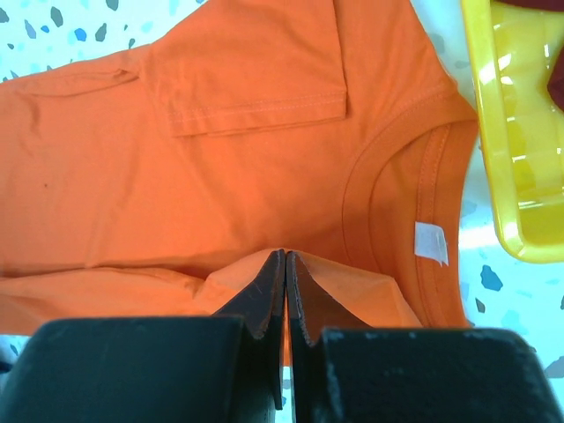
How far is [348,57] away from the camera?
0.245 m

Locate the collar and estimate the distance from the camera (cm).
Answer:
(426, 189), 25.0 cm

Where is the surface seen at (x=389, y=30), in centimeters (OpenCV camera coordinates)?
(6.7, -12.6, 23.2)

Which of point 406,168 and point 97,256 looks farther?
point 97,256

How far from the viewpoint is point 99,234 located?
1.255ft

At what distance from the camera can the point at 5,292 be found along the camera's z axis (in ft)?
1.499

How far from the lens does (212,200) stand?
31.6 centimetres

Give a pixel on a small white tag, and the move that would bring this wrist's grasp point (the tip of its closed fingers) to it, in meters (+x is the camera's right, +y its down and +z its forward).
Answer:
[431, 243], offset (0.104, 0.001, 0.099)

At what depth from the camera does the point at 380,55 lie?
23.8 cm

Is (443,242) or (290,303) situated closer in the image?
(290,303)

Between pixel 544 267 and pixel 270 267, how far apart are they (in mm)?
219

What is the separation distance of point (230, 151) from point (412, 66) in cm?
15.5

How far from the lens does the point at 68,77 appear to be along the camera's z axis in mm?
339

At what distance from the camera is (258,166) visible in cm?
29.2

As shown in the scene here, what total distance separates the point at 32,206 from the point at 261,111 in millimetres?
326

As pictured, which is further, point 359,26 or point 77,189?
point 77,189

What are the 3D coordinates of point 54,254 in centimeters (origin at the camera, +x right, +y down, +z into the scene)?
(-28.7, 4.6, 41.9)

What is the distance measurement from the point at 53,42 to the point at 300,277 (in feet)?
1.244

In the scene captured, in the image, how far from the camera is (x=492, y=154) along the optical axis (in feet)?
0.578
